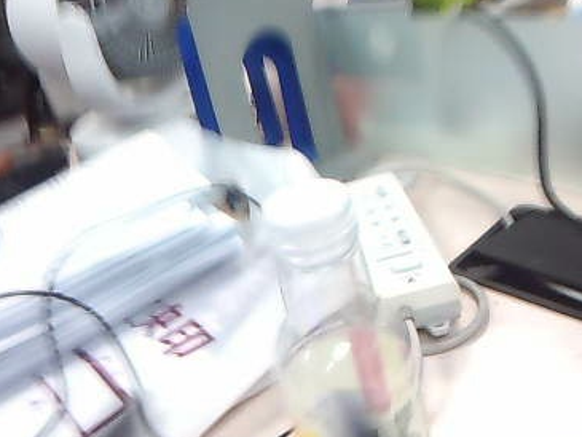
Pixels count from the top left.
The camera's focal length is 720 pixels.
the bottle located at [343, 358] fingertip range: 8.2 inches
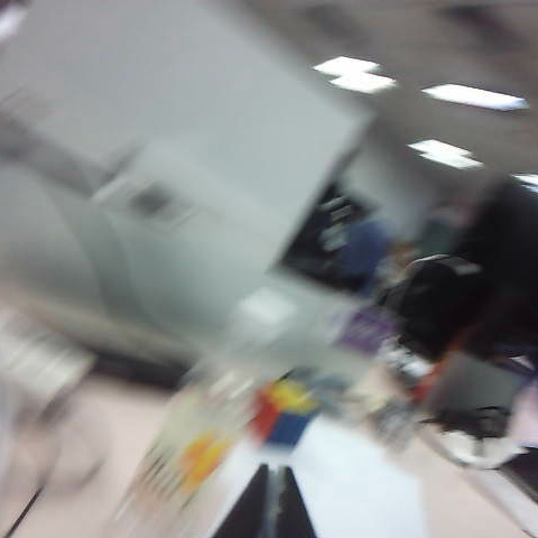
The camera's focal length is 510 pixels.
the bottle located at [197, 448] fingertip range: 12.6 inches
